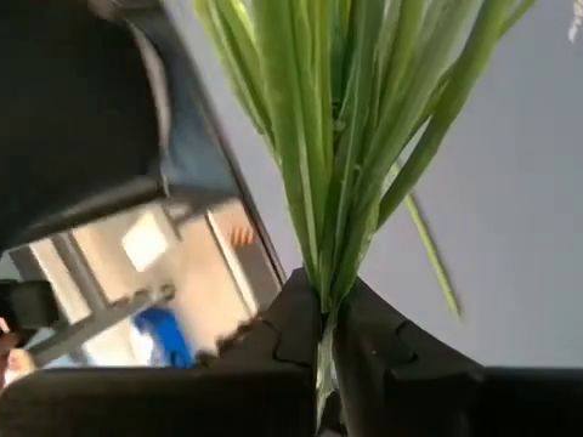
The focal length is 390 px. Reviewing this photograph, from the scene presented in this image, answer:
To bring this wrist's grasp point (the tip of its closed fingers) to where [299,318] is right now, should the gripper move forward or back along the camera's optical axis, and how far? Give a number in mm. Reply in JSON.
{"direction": "back", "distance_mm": 35}

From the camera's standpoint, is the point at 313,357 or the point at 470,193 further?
the point at 470,193

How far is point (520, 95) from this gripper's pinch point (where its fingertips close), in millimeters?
168

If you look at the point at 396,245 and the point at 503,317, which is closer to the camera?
the point at 503,317

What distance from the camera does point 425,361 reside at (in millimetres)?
59

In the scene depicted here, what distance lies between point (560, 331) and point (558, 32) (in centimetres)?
16.6

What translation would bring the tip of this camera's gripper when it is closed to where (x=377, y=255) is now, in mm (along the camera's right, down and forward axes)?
(58, 10, 200)

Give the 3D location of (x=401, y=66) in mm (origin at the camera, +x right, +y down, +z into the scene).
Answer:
(22, -31, 80)

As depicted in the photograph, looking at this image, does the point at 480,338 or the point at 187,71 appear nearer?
the point at 480,338

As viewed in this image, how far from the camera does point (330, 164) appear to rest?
0.083 metres

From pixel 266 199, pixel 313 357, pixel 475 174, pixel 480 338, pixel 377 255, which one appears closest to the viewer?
pixel 313 357

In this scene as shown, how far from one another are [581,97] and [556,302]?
4.55 inches

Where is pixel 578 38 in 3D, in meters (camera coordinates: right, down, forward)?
(0.133, -0.083, 0.181)

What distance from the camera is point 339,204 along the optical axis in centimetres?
8.4

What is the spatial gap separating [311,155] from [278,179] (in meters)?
0.277

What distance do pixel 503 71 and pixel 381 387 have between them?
8.03 inches

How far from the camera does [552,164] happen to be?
206mm

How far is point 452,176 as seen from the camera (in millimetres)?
245

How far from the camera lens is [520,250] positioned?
0.232 metres

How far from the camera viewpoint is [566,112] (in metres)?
0.194

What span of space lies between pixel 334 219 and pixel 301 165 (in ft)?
0.045

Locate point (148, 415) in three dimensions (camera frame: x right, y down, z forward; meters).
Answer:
(-0.013, 0.017, 0.034)

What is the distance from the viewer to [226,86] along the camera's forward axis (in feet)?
1.179

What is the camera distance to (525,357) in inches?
9.95

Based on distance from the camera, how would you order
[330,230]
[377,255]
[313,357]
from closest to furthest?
1. [313,357]
2. [330,230]
3. [377,255]

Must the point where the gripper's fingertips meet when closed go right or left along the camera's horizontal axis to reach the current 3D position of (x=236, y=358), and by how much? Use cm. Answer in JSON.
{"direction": "left", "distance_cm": 1.8}

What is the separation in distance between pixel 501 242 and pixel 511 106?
8.1cm
